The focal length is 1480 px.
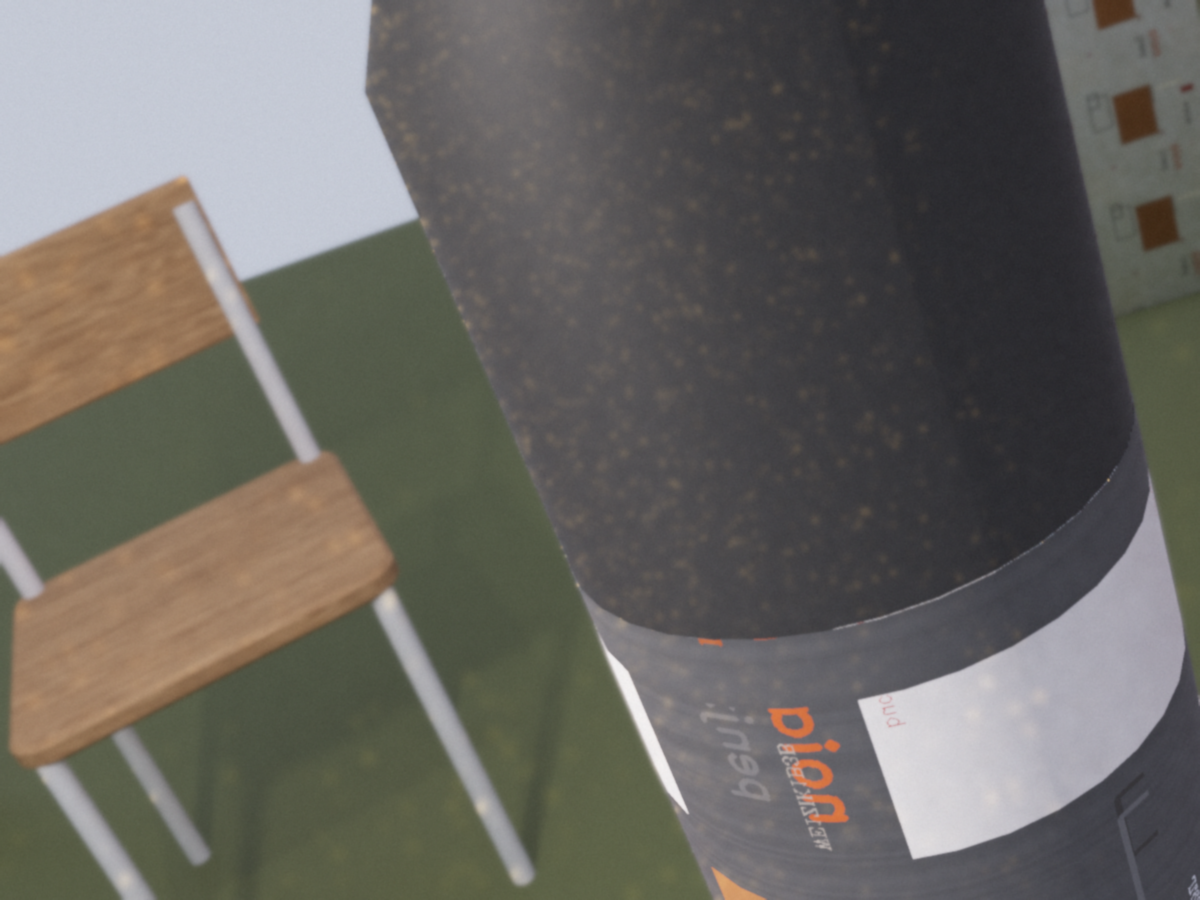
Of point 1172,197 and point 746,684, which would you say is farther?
point 1172,197

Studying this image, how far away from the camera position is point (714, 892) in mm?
246

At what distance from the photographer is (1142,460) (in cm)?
21.0

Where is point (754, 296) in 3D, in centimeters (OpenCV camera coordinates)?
(1.8, -1.8, 17.0)

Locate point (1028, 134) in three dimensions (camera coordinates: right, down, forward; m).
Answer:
(0.051, -0.038, 0.177)

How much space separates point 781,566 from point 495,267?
0.052 meters

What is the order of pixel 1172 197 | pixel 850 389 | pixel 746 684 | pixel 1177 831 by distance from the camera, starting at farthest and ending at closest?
pixel 1172 197 → pixel 1177 831 → pixel 746 684 → pixel 850 389

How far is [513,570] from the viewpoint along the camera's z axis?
245.0 cm

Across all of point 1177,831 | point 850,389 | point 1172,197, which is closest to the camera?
point 850,389

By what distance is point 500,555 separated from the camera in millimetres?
2511

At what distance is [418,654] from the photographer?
5.347 feet

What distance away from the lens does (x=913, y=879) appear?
0.210m

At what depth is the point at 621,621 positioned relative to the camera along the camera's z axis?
0.211 meters

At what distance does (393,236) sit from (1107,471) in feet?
14.528

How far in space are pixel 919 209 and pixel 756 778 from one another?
86mm

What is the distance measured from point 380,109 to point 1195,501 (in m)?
1.957

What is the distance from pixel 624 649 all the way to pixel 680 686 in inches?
0.46

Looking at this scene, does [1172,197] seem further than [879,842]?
Yes

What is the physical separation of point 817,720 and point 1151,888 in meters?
0.063

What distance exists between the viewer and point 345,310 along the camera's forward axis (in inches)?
158.88

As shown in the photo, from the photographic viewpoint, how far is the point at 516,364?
19.2 cm

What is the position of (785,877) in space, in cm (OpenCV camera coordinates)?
(2.7, 6.3, 22.0)
